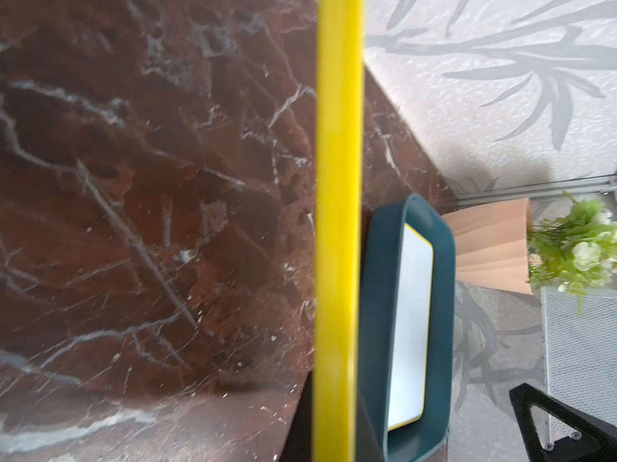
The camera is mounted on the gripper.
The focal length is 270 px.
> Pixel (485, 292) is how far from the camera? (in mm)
765 mm
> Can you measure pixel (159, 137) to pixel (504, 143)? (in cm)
70.7 cm
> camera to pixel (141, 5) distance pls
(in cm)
21.7 cm
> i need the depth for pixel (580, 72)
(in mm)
424 mm
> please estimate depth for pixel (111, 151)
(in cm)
20.0 cm
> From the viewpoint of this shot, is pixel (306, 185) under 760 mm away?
yes
